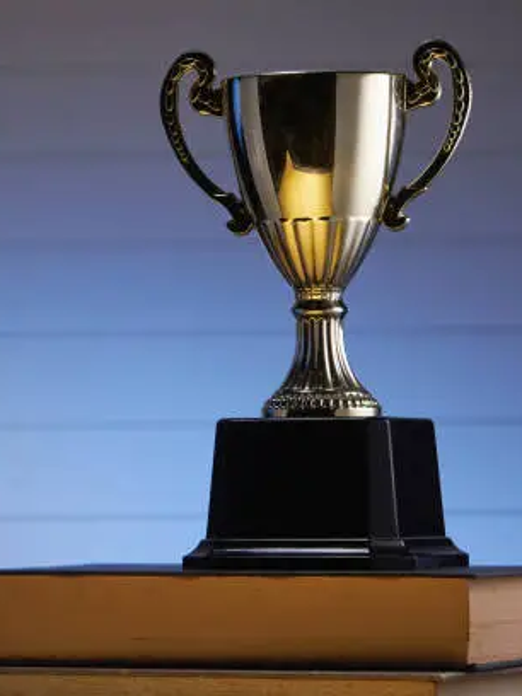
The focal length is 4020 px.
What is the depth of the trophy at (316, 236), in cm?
159.9
